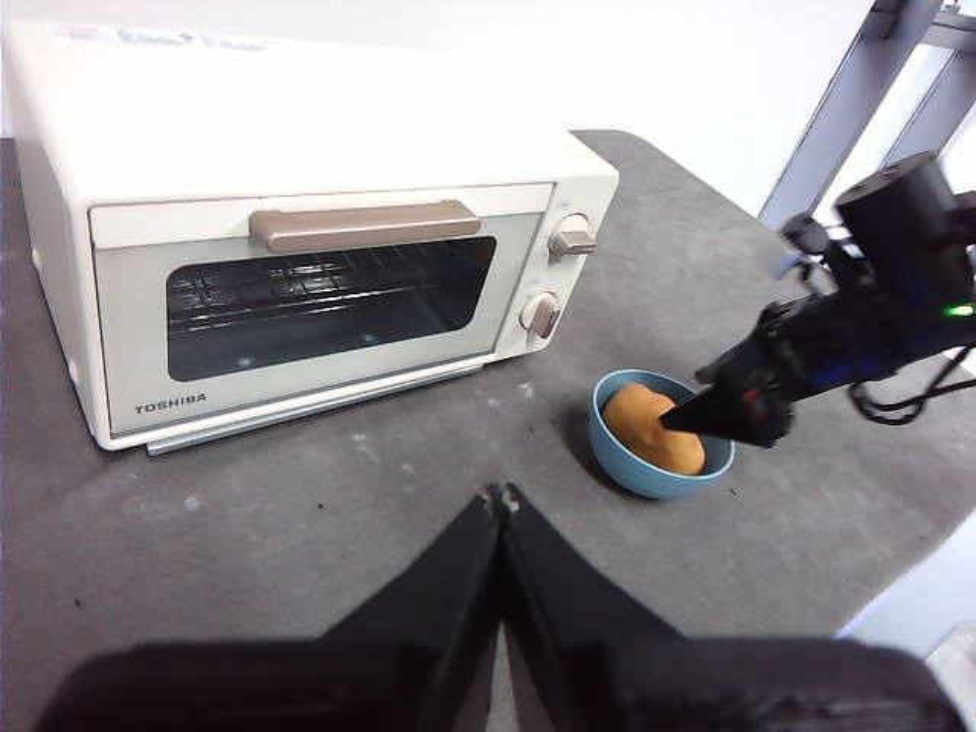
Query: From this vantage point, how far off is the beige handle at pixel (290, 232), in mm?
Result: The beige handle at pixel (290, 232) sits about 363 millimeters away.
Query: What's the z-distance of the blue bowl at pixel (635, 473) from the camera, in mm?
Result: Roughly 532 millimeters from the viewpoint.
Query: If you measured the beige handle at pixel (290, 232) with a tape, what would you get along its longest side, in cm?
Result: Roughly 13.5 centimeters at its longest.
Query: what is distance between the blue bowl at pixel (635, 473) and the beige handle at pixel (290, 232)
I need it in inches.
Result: Around 12.3 inches, point to point.
